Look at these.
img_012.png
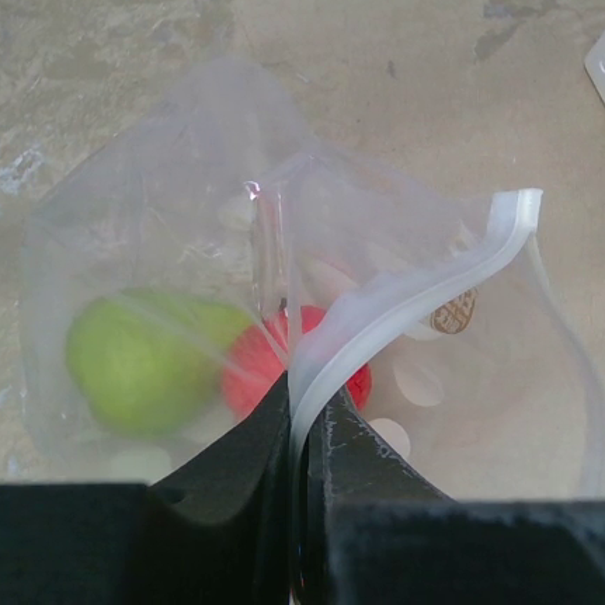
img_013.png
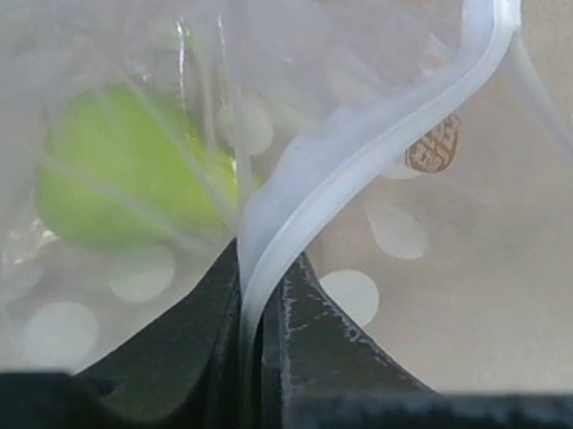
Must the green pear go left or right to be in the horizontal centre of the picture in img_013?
Right.
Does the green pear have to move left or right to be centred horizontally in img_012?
Right.
